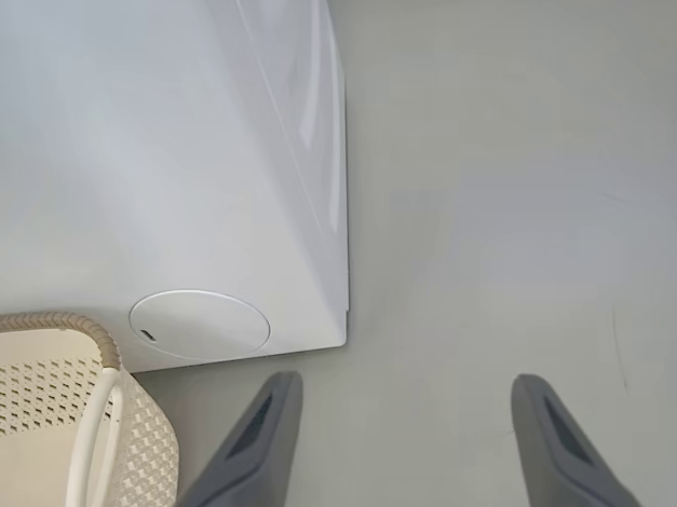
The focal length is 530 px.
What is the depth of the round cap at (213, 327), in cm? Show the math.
Physical size ≈ 10.8 cm
Edges: (131, 327), (270, 327)
Apparent size = 270 - 131 = 139 px
Distance from the camera = focal length · physical size / apparent size = 530 · 10.8 / 139 = 41.2 cm
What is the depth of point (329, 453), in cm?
42.4
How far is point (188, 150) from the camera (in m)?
0.277
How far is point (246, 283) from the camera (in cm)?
37.7
